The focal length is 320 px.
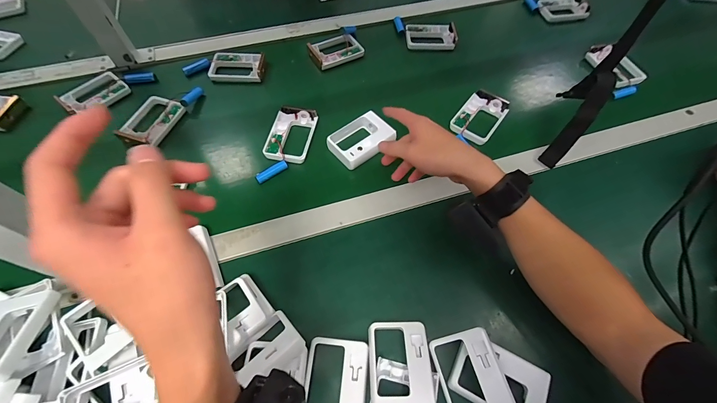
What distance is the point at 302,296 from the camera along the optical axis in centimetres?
39.0

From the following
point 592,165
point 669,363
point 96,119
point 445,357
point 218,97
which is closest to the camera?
point 96,119

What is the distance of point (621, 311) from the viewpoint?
0.305 metres

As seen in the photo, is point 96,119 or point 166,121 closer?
point 96,119

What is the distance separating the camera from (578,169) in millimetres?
523

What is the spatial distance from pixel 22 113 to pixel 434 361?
76.6 centimetres

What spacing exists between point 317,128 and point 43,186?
0.402m

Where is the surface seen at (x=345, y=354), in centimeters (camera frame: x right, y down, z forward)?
(-1.5, 16.8, 34.6)

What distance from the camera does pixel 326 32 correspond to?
2.171ft

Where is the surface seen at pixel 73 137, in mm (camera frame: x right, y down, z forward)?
(-150, -34, 166)

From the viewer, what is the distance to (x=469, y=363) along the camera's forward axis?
0.336m

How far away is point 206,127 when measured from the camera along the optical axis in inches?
21.57

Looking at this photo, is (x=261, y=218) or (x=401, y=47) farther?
(x=401, y=47)

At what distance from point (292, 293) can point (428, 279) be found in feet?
0.596

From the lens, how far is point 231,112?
567 mm

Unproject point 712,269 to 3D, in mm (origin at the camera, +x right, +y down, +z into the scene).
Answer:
(469, 91, 418)

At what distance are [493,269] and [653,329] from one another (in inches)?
6.26

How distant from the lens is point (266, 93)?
585 millimetres

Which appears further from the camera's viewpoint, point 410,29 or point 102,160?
point 410,29

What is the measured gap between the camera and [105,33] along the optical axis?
0.544 meters

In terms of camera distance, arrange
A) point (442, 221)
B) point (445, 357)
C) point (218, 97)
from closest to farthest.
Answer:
point (445, 357), point (442, 221), point (218, 97)

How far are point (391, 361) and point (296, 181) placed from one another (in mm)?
286

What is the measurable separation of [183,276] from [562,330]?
39.9cm
